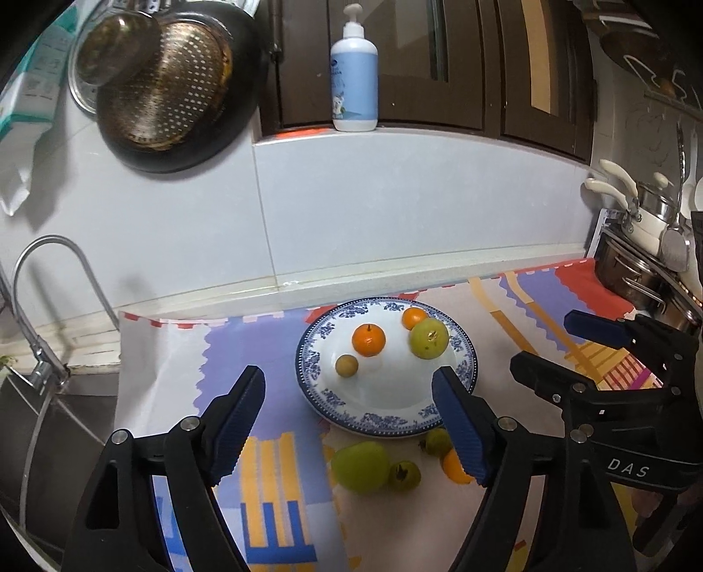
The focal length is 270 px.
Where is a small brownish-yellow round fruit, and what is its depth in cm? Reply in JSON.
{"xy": [347, 364], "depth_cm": 29.9}
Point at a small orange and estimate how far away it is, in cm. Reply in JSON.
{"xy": [367, 338], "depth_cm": 31.7}
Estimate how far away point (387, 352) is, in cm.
33.5
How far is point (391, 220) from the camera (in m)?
0.37
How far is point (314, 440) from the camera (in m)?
0.24
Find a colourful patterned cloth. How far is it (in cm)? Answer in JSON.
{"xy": [289, 517], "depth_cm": 17.8}
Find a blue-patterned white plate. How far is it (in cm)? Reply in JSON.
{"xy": [386, 400], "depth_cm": 27.8}
